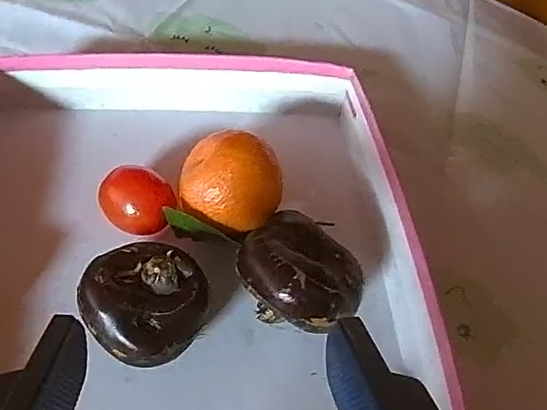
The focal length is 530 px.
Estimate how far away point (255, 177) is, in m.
0.19
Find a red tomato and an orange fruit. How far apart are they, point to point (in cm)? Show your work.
Red tomato: pixel (134, 194), depth: about 19.7 cm
Orange fruit: pixel (230, 179), depth: about 19.0 cm
Offset across the image: about 3.6 cm
Depth offset = 19.7 - 19.0 = 0.7 cm
Distance = sqrt(offset across the image^2 + depth offset^2) = sqrt(3.6^2 + 0.7^2) = 3.7 cm
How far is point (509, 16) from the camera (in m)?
0.38
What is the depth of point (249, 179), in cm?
19.1
